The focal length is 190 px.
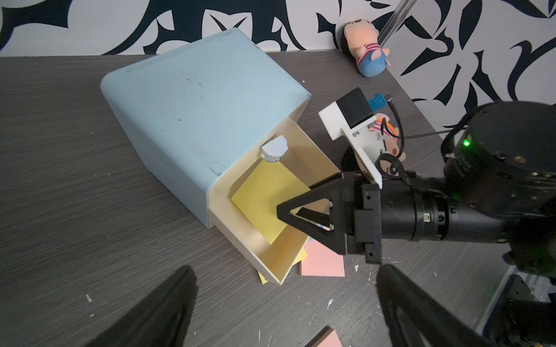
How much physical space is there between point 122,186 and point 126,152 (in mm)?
53

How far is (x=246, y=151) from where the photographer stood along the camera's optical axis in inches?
6.99

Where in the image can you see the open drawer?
(241, 240)

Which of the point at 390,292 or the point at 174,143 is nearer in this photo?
the point at 390,292

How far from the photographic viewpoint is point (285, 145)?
0.21 metres

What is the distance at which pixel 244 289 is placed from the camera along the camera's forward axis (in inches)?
10.72

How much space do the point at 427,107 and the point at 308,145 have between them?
0.64 m

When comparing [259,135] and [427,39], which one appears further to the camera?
[427,39]

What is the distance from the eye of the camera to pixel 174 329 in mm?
82

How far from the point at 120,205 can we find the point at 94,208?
28 millimetres

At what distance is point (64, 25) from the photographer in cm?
31.8

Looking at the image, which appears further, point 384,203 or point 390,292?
point 384,203

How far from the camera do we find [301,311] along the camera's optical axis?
28.3 centimetres

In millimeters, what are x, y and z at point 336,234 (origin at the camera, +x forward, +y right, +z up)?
(177, 49, -58)

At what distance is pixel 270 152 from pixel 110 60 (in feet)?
1.26

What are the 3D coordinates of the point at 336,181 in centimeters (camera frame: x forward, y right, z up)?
(17.9, 5.0, -1.2)

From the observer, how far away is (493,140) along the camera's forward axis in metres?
0.12

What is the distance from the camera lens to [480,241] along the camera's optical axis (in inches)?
6.99
